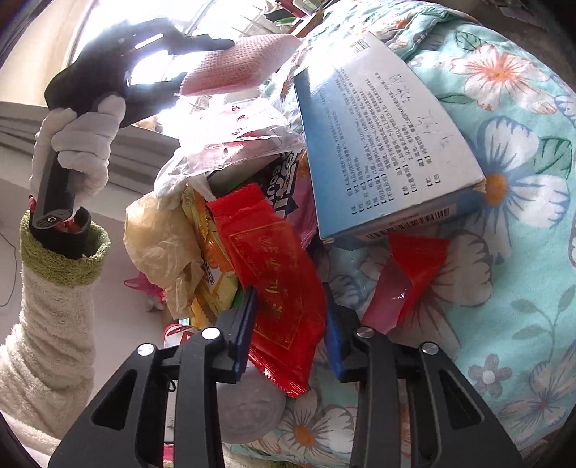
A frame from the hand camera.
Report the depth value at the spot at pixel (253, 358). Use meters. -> 0.110 m
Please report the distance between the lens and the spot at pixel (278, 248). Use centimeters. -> 10.5 cm
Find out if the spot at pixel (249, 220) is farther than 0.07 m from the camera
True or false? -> True
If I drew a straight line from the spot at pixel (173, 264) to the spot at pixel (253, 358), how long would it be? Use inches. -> 4.6 in
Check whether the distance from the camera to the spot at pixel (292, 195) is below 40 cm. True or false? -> True
